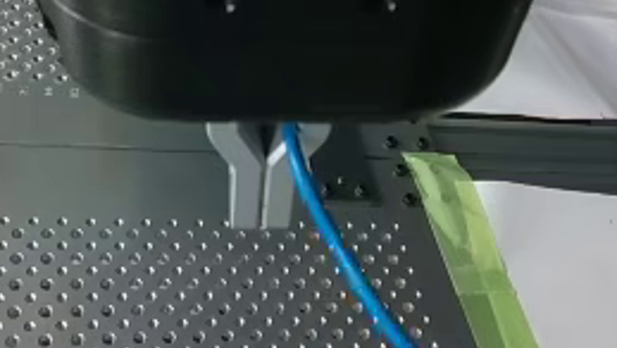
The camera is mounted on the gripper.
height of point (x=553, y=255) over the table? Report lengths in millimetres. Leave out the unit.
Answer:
0
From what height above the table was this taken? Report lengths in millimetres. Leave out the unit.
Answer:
443
